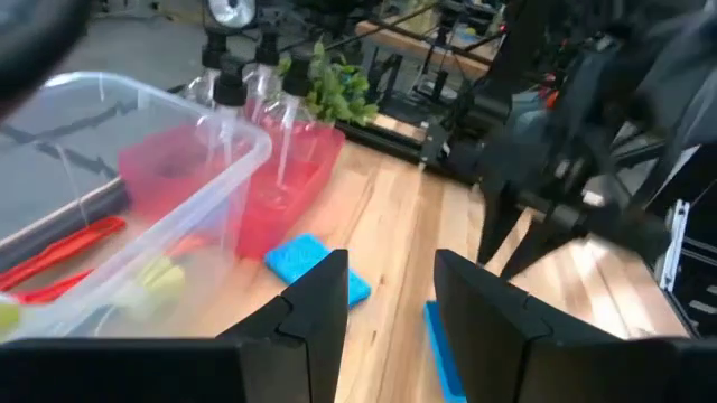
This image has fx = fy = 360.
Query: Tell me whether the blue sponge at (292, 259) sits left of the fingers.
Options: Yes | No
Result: Yes
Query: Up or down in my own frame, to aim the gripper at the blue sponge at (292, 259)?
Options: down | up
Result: down
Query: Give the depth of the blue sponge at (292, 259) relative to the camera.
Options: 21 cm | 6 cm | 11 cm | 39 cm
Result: 39 cm
